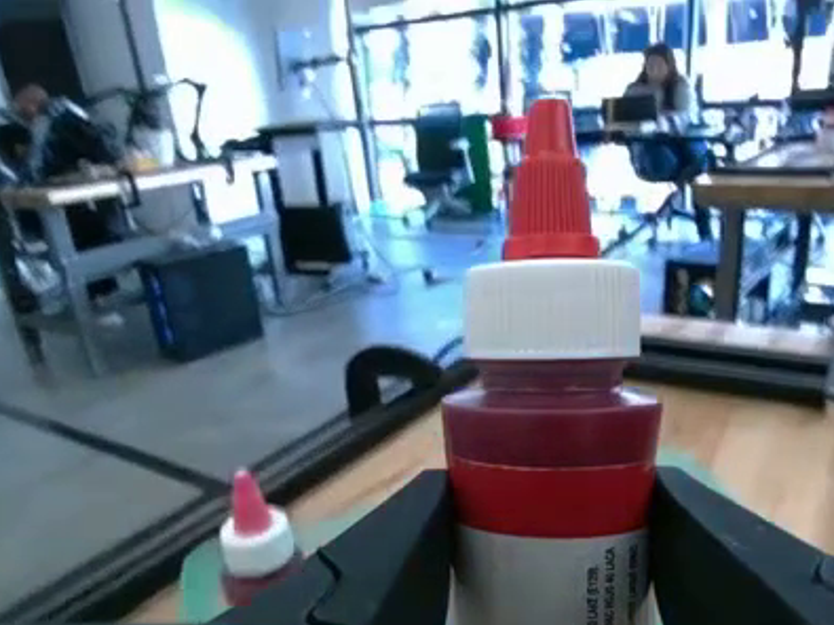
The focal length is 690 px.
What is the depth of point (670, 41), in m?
4.325
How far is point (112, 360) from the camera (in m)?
3.261
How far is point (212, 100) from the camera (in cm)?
387.1
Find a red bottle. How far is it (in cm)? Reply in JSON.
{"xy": [552, 431], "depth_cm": 9.1}
